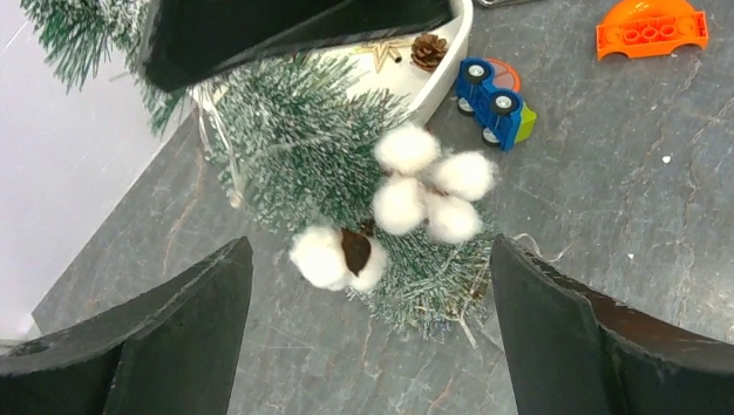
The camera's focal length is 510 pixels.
1. Figure out the depth difference between the surface at (644, 299) and the closer surface at (426, 252)
Give it in millimetres. Answer in JSON.
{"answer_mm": 110}
2. Figure out the depth difference between the surface at (376, 62) and the closer surface at (449, 80)
Give it in millimetres. Answer in JSON.
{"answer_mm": 87}
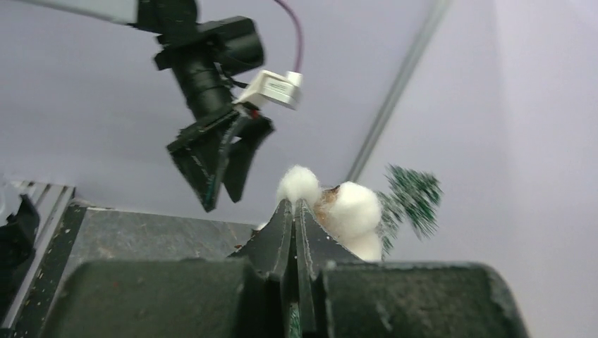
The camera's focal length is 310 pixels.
3. Figure out the depth difference between the surface at (239, 219) and the closer surface at (523, 270)
Give it in millimetres. Answer in JSON.
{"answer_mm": 305}
4. Figure out the depth difference between the surface at (314, 163) and the closer surface at (19, 281)
Give it in millimetres. Answer in JSON.
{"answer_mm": 477}
